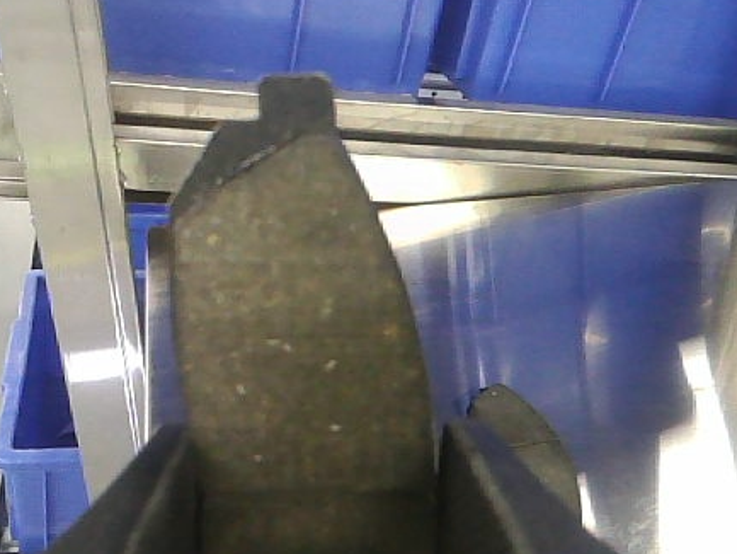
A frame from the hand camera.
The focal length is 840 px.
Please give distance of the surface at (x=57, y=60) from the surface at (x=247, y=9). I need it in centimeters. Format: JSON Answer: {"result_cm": 20.3}
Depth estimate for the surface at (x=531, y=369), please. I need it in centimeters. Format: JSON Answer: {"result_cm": 49.6}
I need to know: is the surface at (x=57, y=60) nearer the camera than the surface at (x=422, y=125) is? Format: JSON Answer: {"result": true}
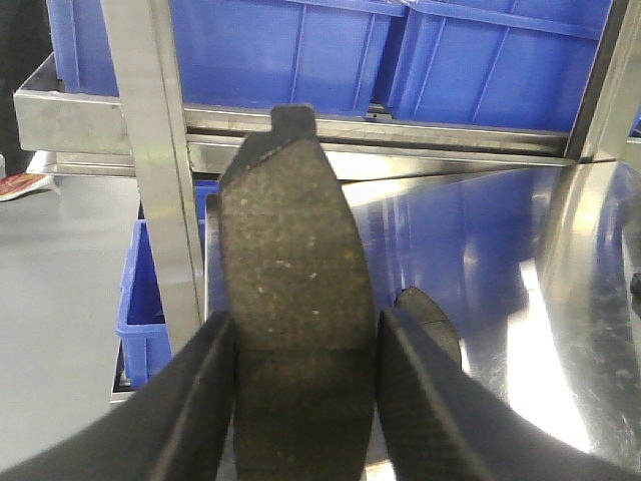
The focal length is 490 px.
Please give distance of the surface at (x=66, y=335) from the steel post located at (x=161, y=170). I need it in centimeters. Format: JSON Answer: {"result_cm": 114.9}
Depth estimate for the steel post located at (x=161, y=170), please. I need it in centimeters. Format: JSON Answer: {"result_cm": 59.4}
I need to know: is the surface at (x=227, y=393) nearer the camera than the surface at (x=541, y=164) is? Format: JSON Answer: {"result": true}
